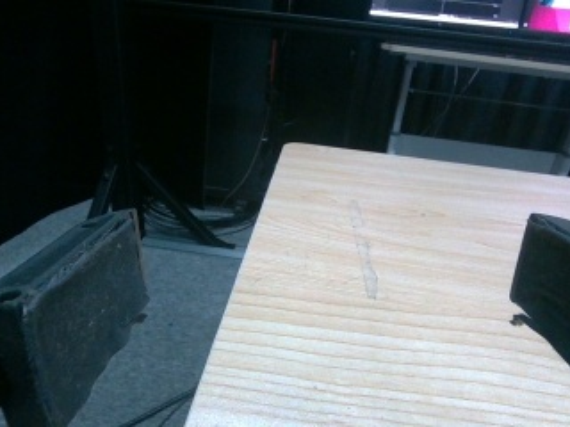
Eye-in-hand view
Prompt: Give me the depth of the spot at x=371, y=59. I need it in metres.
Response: Close to 1.160 metres.

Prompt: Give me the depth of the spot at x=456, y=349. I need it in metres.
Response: Close to 0.203 metres.

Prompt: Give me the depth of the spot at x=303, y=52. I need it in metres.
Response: Close to 1.160 metres.

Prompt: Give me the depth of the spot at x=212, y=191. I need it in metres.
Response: Close to 1.347 metres.

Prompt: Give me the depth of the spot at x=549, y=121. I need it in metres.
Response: Close to 1.193 metres.

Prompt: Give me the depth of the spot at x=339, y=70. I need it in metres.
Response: Close to 1.175 metres.

